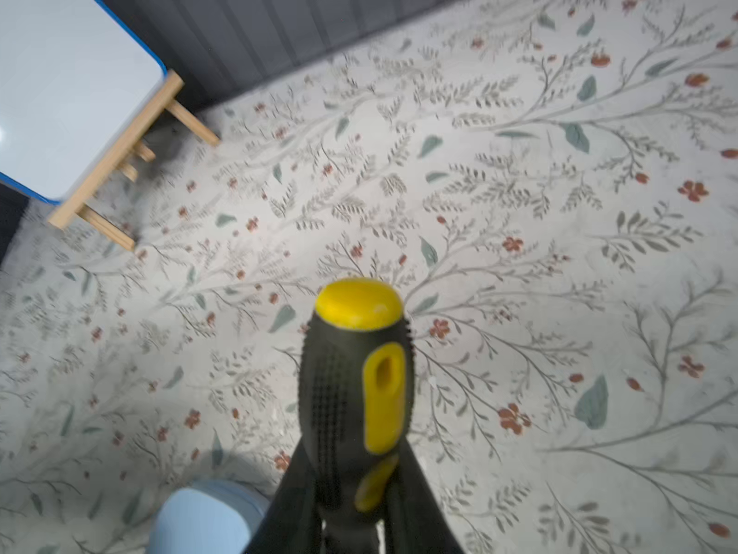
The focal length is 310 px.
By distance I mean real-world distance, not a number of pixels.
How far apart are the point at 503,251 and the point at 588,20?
10.87 inches

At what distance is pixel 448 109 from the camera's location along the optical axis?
1.158 feet

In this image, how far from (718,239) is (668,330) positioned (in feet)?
0.249

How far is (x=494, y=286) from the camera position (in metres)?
0.265

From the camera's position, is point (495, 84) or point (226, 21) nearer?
point (495, 84)

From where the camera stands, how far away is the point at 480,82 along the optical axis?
35.3cm

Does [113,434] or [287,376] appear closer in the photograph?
[287,376]

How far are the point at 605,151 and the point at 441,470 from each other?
286 millimetres

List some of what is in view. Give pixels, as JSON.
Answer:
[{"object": "screwdriver", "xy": [354, 373]}]

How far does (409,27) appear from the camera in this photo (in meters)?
0.430

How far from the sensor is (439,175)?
0.323m

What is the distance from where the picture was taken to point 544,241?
267 mm

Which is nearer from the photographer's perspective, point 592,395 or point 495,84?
point 592,395

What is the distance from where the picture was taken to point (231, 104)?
1.616 feet

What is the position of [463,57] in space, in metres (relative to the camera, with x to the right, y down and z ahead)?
(0.114, -0.248, 0.377)

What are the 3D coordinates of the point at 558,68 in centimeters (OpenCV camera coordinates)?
(19.8, -20.4, 32.9)

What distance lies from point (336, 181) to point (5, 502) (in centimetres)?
49.5

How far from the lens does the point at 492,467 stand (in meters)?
0.219
